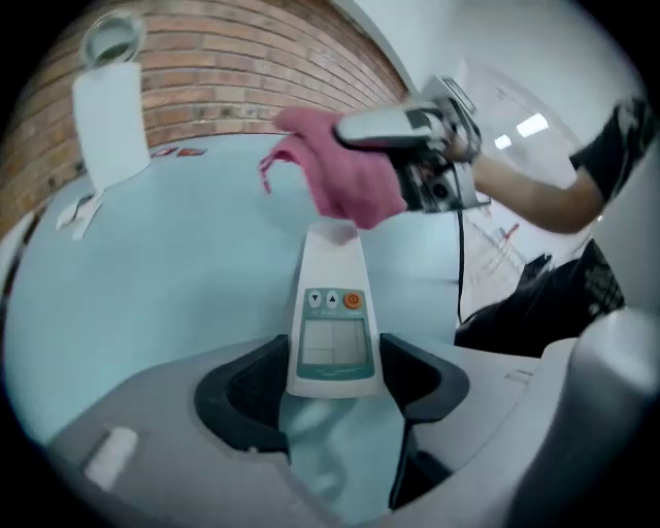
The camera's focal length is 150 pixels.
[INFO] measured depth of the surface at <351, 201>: 4.2 inches
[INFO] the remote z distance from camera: 4.1 inches
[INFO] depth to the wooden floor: no wooden floor visible
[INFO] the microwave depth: microwave not found
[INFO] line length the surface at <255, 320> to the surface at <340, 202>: 4.2 inches
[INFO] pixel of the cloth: <345, 182>
